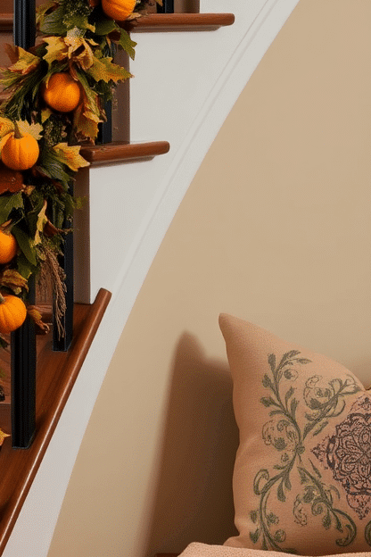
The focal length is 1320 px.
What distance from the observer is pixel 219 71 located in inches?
103

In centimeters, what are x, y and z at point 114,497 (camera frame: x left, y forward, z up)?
(14, 254, -42)

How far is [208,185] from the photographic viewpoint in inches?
104

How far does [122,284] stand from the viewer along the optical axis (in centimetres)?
251

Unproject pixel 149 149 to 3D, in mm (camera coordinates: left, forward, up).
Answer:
(67, 2476, 240)

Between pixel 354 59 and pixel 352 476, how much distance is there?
86 cm

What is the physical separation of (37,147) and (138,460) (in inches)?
27.9

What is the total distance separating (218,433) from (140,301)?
0.34 meters

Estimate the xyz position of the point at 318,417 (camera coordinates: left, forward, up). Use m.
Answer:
(-0.25, 2.49, -0.26)

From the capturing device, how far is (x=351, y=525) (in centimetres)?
246

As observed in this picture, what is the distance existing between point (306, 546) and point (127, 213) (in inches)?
28.1

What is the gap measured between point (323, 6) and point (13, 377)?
1.01m

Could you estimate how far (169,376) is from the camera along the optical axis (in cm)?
263

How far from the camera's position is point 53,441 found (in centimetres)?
237

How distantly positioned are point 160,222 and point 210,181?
15cm

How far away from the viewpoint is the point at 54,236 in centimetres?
227

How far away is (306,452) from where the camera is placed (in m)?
2.48

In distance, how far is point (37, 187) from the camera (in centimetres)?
223
